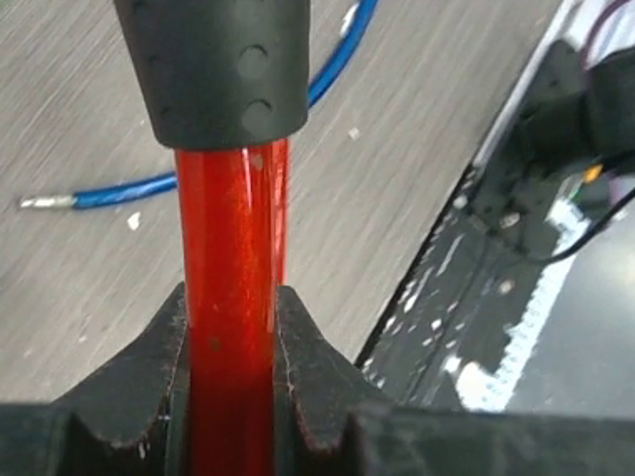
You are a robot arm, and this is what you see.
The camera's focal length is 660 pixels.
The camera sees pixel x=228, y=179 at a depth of 0.087 m.
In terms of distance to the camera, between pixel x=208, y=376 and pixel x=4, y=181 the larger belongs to pixel x=4, y=181.
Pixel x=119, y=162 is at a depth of 0.425 m.
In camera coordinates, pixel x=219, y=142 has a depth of 0.085 m.
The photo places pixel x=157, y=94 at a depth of 0.086 m.
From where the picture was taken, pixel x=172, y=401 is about 0.082 m away.
